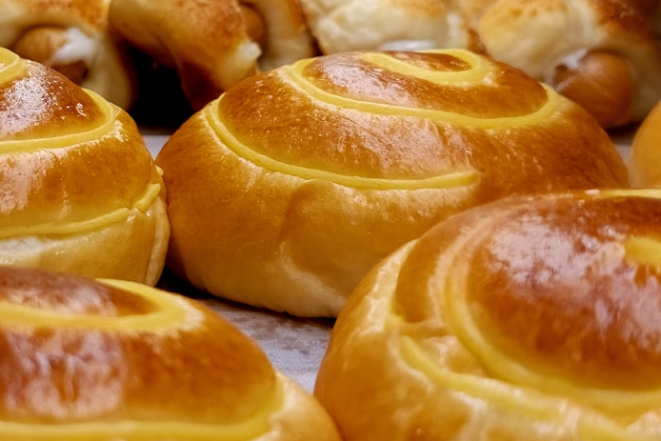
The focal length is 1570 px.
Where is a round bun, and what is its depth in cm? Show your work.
Position in the image: (359, 168)
Opposite edges: (169, 217), (584, 110)
Size in pixels = √((584 - 169)² + (217 - 110)²) = 429 px
Physical size ≈ 10.2 cm
Depth = focal length × physical size / size in pixels = 1570 × 10.2 / 429 = 37.3 cm
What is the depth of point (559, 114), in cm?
39.1
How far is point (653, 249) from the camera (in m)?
0.288
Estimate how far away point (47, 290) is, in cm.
27.8
